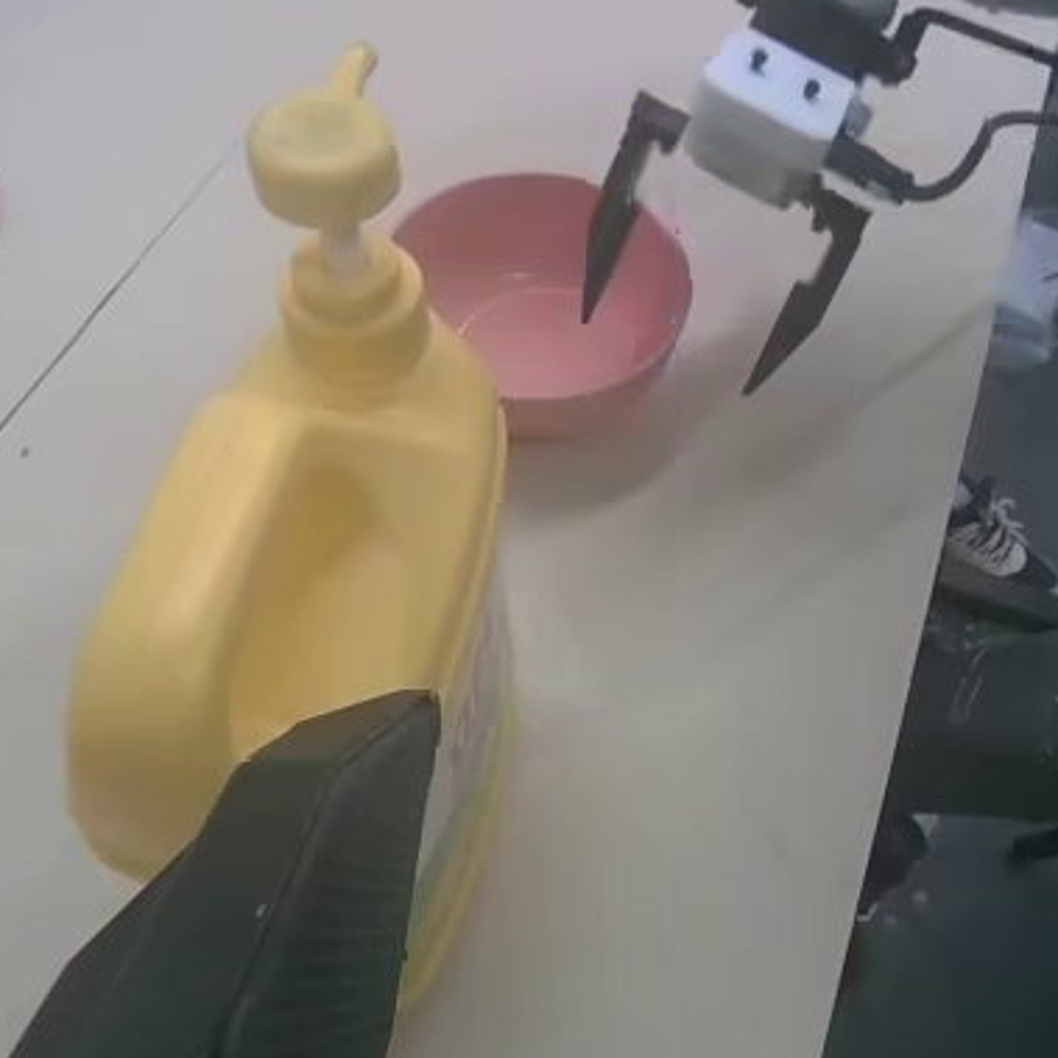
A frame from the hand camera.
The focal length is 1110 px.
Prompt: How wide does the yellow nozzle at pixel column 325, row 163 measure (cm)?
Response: It's about 2.6 cm across.

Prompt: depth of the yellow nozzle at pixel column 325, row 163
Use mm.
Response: The yellow nozzle at pixel column 325, row 163 sits about 202 mm away.

